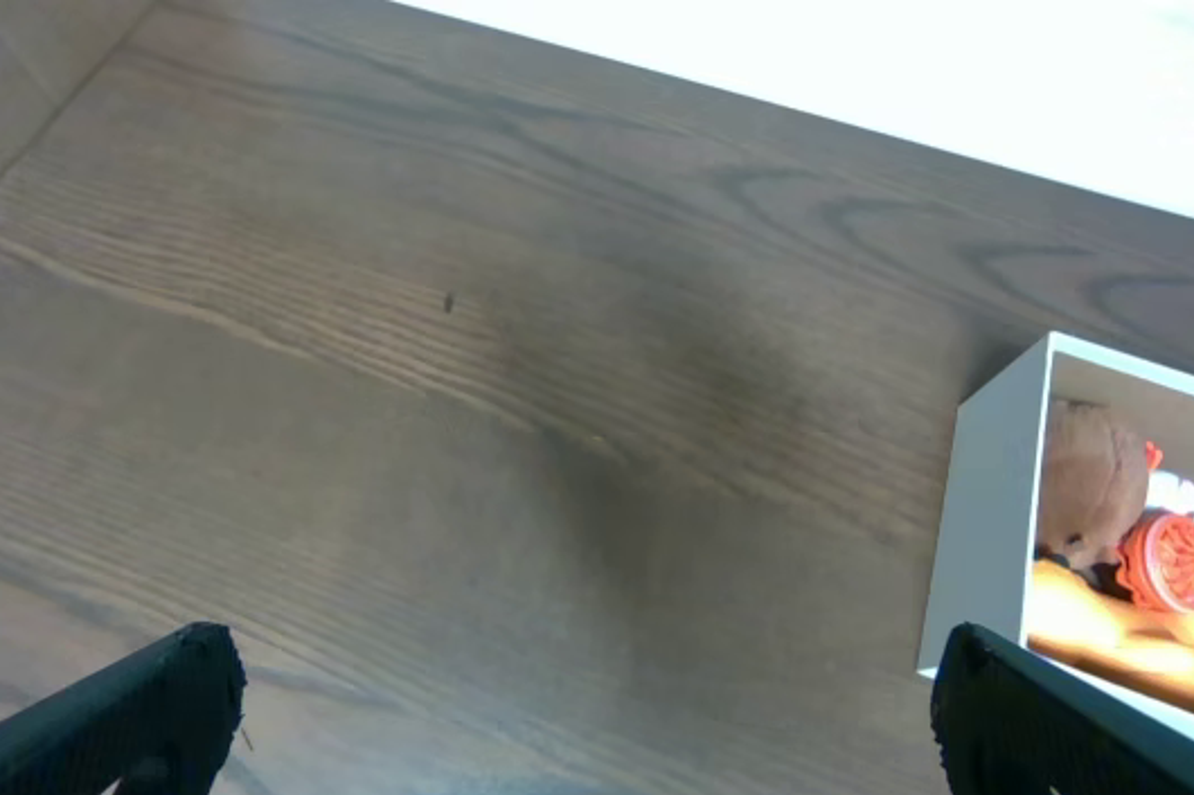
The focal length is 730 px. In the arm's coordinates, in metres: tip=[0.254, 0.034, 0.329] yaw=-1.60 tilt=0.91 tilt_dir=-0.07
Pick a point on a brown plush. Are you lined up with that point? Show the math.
Brown plush: at (1093, 465)
Going straight down, the gripper lands at: (531, 740)
Offset right in the image ≈ 0.294 m
Offset up in the image ≈ 0.135 m
Image right, in the arm's axes = (cos(yaw), sin(yaw)) = (cos(-1.60), sin(-1.60)) = (-0.029, -1.000)
Image up, in the arm's axes = (-sin(yaw), cos(yaw)) = (1.000, -0.029)
Move = offset right * image right + offset up * image up = 0.294 * (-0.029, -1.000) + 0.135 * (1.000, -0.029) = (0.126, -0.298) m
Goal = tip + move = (0.254, 0.034) + (0.126, -0.298) = (0.380, -0.264) m
Length of the move = sqrt(0.126^2 + (-0.298)^2) = 0.324 m
Lined up (within 0.02 m)? 0.324 >= 0.02, so no
